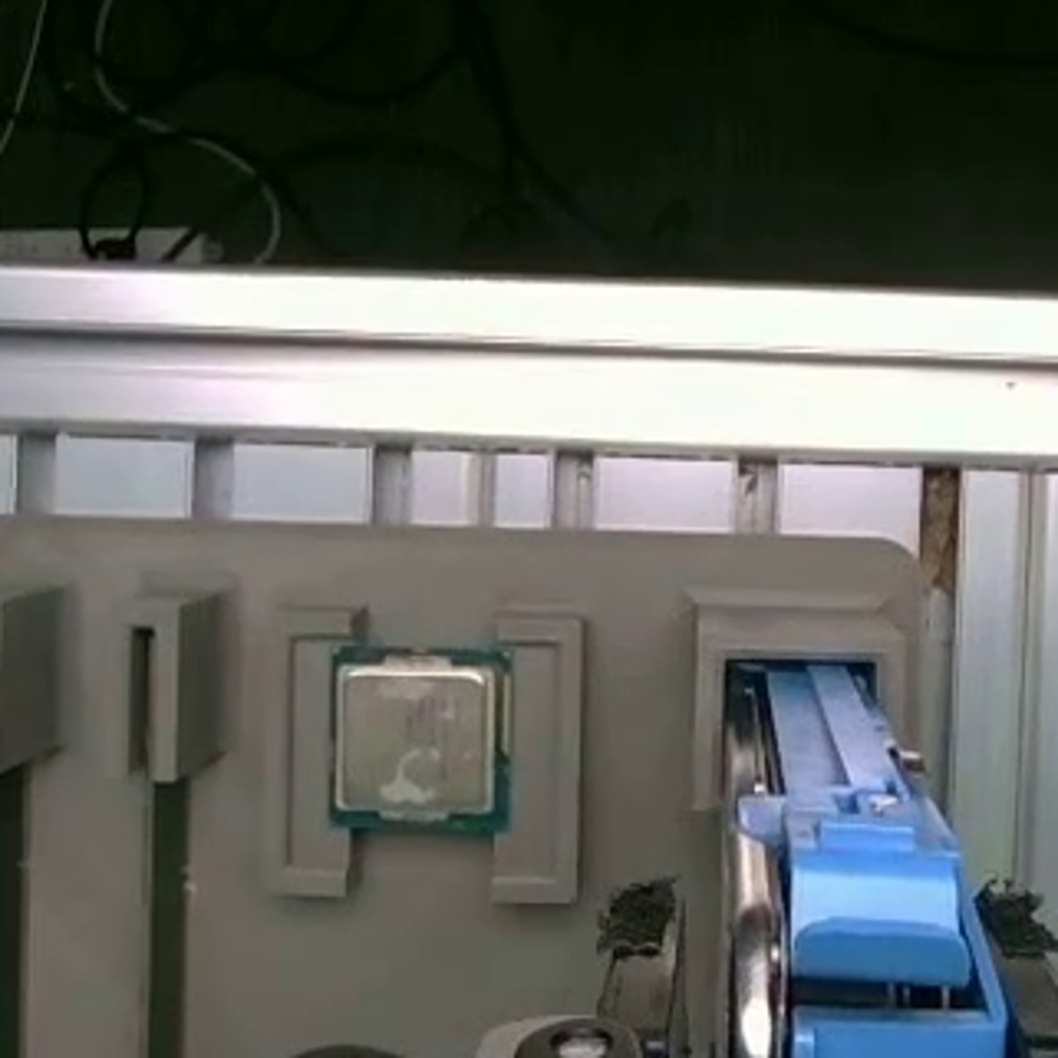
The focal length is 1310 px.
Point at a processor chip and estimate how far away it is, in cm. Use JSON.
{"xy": [420, 713], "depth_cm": 26.4}
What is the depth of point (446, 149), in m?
1.115
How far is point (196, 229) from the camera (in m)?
1.125
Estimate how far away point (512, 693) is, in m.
0.267
